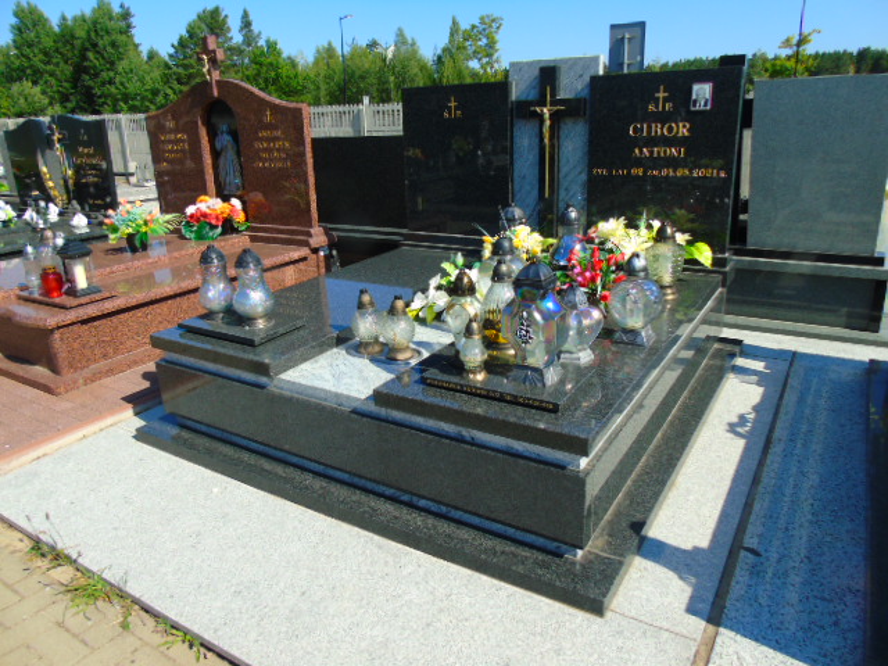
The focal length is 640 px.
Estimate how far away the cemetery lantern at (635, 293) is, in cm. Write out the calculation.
Edges: (641, 253), (616, 341)
Real size ≈ 35.9 cm
Size in the image = sqrt((641 - 616)^2 + (341 - 253)^2) = 91 px
Distance from the camera = focal length * real size / size in the image = 640 * 35.9 / 91 = 252.5 cm
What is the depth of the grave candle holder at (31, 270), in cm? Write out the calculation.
Edges: (28, 244), (35, 295)
Real size ≈ 32.2 cm
Size in the image = sqrt((35 - 28)^2 + (295 - 244)^2) = 51 px
Distance from the camera = focal length * real size / size in the image = 640 * 32.2 / 51 = 404.1 cm
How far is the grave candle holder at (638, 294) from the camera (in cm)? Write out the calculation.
Edges: (642, 254), (617, 342)
Real size ≈ 35.8 cm
Size in the image = sqrt((642 - 617)^2 + (342 - 254)^2) = 91 px
Distance from the camera = focal length * real size / size in the image = 640 * 35.8 / 91 = 251.8 cm
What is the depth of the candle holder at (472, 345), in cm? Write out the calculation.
Edges: (470, 318), (484, 379)
Real size ≈ 19.8 cm
Size in the image = sqrt((484 - 470)^2 + (379 - 318)^2) = 63 px
Distance from the camera = focal length * real size / size in the image = 640 * 19.8 / 63 = 201.1 cm
